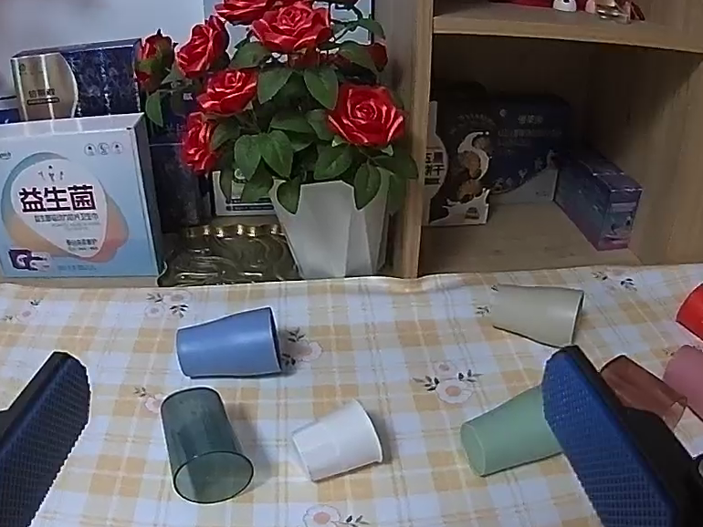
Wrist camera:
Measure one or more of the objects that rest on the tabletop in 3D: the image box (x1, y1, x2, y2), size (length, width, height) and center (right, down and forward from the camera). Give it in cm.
dark green transparent cup: [161, 387, 254, 503]; [8.5, 6.5, 6.7]; [-12.6, 16.7, 47.0] cm
white cup: [291, 400, 383, 481]; [6.7, 4.1, 6.1]; [-1.1, 16.8, 47.7] cm

